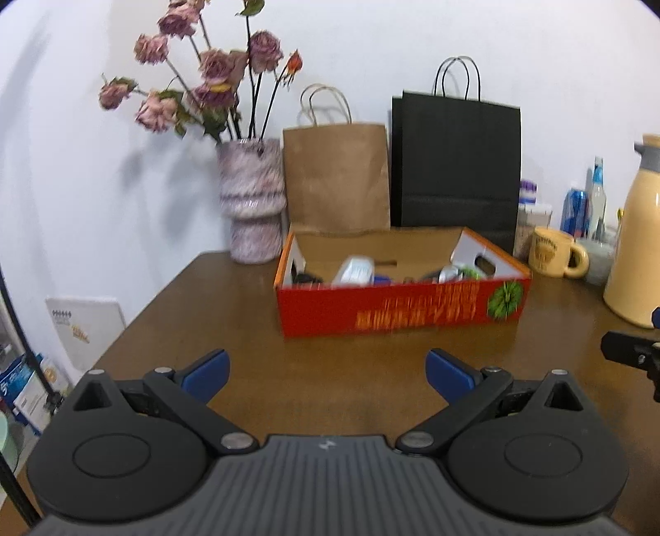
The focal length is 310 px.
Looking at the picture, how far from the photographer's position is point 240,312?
42.6cm

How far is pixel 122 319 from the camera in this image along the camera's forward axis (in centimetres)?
80.2

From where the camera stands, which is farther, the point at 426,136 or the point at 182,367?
the point at 426,136

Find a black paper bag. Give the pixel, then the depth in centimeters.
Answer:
[456, 161], 51.4 centimeters

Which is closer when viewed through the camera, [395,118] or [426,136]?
[426,136]

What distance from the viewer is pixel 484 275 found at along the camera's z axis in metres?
0.453

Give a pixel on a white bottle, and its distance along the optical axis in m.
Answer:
(358,270), 0.383 m

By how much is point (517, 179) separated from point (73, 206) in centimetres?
114.6

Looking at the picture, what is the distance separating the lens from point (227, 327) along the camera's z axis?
388mm

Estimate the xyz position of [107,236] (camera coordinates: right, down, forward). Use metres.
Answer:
(-0.622, -0.108, 0.701)

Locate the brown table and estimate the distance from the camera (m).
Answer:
[256,313], 0.421 m

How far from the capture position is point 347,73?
1.802ft

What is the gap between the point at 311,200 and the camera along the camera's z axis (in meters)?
0.604

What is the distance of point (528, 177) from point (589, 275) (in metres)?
0.293

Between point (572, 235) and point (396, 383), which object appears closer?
point (396, 383)

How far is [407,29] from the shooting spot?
19.59 inches

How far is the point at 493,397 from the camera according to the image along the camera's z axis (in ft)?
0.244

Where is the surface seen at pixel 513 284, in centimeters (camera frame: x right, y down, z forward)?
(23.8, 1.2, 34.4)

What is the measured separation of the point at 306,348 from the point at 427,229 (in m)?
0.337

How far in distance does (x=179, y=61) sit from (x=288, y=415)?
0.749m

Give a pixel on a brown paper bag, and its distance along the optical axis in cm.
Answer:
(336,177), 57.9 cm
